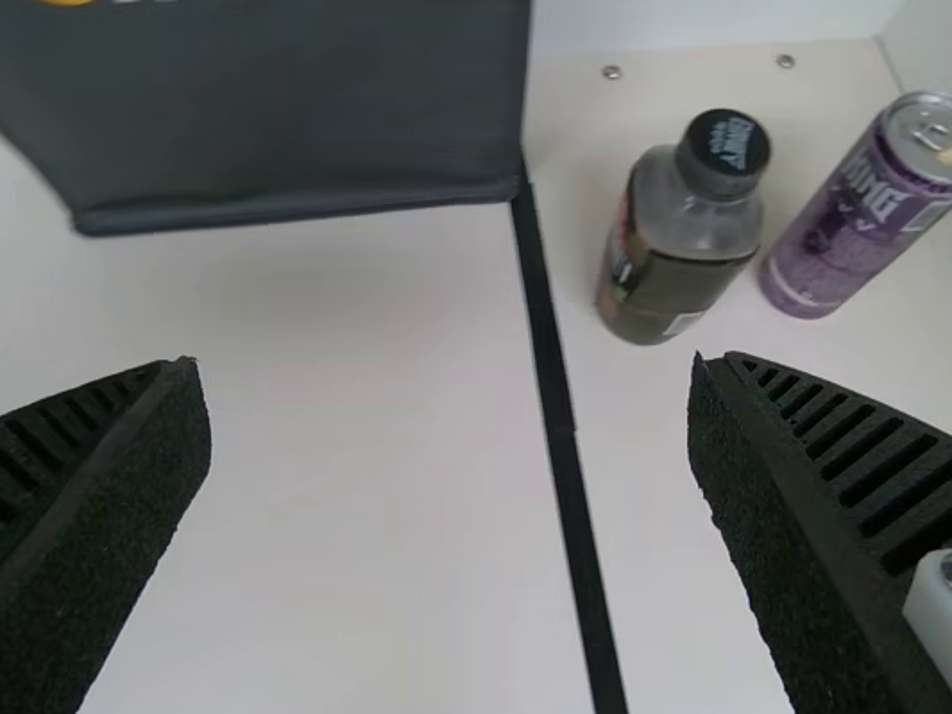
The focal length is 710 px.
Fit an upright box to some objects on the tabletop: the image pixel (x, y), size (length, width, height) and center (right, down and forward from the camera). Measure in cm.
- plastic bottle: [689, 221]; [6.6, 4.8, 16.6]; [10.3, -5.5, 37.3] cm

